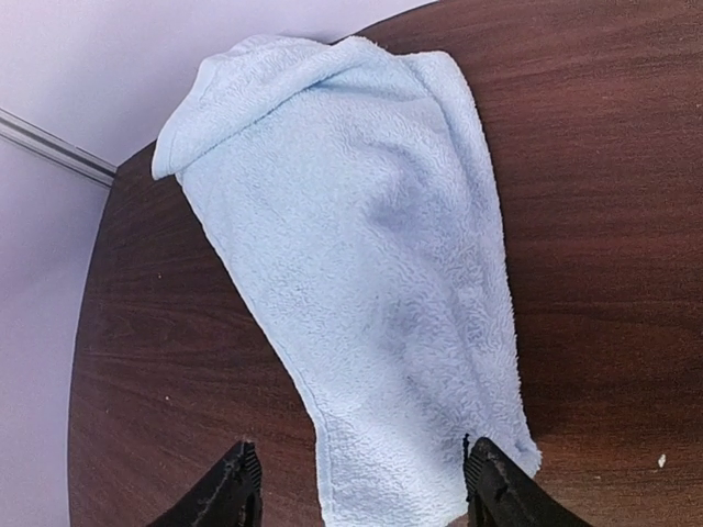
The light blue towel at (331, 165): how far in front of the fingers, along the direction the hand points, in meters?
0.106 meters
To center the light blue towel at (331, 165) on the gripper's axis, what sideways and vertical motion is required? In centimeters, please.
1.4 centimeters left, 6.1 centimeters up
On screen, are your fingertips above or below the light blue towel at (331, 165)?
below
